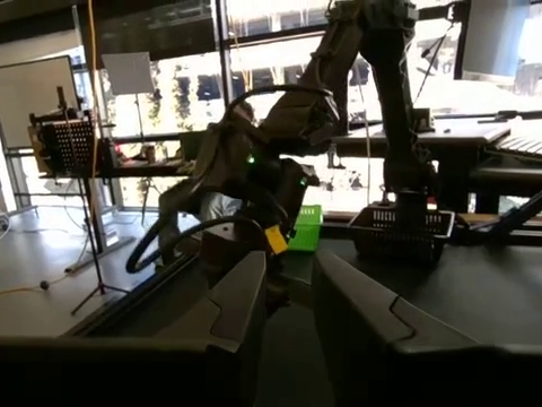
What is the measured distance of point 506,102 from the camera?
9.602ft

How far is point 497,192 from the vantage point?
90.7 centimetres

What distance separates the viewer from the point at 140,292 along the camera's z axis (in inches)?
20.24

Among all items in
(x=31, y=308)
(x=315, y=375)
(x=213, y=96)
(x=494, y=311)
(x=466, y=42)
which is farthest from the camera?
(x=213, y=96)

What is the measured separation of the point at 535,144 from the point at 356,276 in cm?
118.6

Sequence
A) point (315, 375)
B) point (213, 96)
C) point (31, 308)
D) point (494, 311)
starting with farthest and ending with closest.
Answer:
point (213, 96), point (31, 308), point (494, 311), point (315, 375)

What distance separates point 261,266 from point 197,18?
11.756 feet

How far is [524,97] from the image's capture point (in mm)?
2898

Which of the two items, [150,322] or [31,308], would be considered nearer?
[150,322]

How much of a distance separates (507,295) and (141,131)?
11.080ft

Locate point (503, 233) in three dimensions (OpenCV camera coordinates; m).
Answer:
(0.392, 0.051, 0.645)

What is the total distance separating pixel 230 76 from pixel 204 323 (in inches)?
135.71

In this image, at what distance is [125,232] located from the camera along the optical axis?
130.28 inches

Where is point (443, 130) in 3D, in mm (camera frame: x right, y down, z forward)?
(473, -201, 1044)

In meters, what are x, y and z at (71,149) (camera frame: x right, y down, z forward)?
(-1.227, -0.330, 2.154)

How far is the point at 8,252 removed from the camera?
3086 millimetres

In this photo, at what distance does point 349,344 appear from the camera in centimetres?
7.2

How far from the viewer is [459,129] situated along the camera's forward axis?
3.459ft

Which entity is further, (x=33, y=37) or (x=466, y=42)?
(x=33, y=37)

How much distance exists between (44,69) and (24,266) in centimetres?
181.9

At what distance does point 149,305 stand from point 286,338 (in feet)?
0.668

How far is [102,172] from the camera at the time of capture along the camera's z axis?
2278 millimetres

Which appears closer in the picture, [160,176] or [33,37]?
[160,176]
